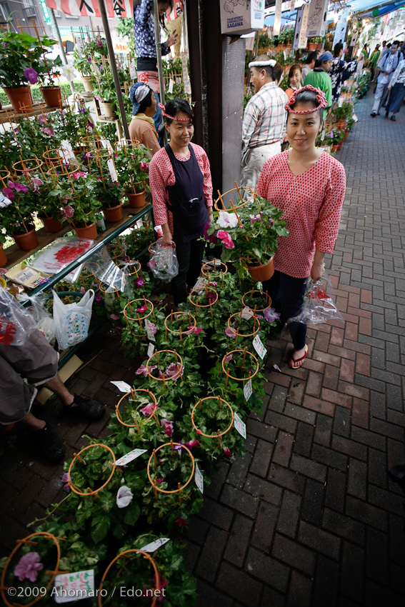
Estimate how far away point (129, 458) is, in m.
1.590
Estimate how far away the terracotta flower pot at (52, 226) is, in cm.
269.5
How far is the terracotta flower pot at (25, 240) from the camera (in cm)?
251.0
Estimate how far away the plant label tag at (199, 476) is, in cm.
162.7
